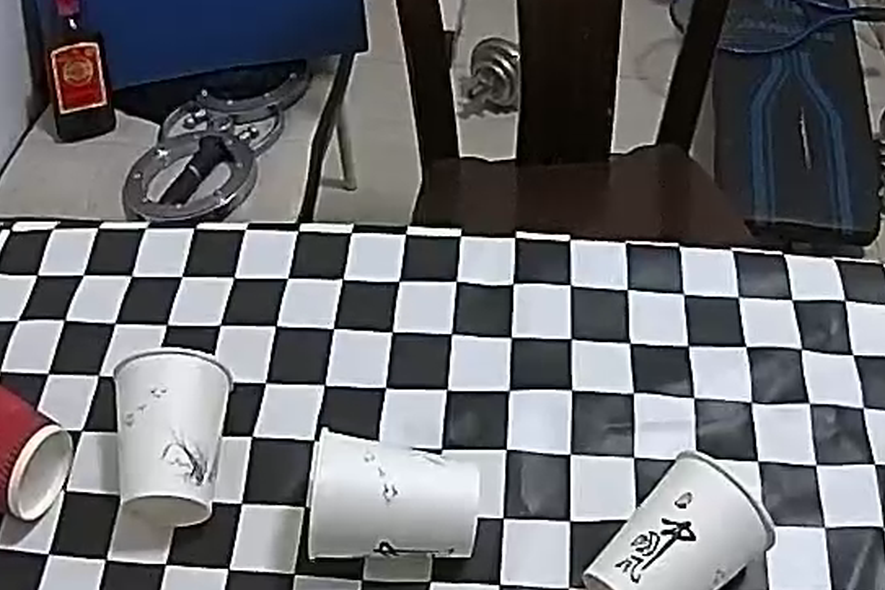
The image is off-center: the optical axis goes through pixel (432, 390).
Prompt: Give me the signed offset of the white paper cup from the camera along each of the axes x right, y down, z forward, in inches.
Response: (-6.2, 0.7, 21.6)

